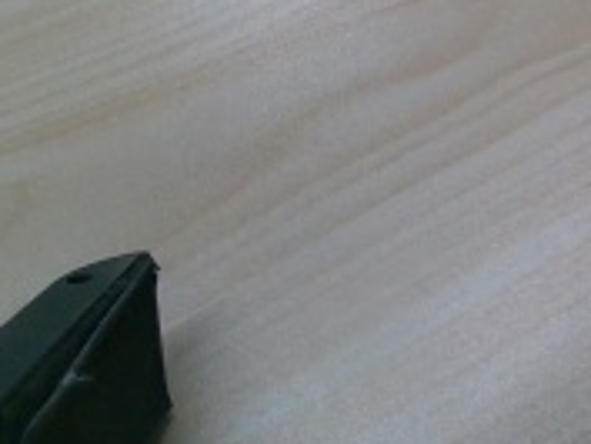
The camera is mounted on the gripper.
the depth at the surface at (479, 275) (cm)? around 11.1 cm
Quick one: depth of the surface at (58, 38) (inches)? around 5.6 in
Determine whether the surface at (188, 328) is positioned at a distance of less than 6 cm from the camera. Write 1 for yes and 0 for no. 0
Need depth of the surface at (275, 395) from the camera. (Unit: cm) around 10.4 cm
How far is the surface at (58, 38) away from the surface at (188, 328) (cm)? around 6.7 cm
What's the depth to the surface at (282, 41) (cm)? around 13.9 cm
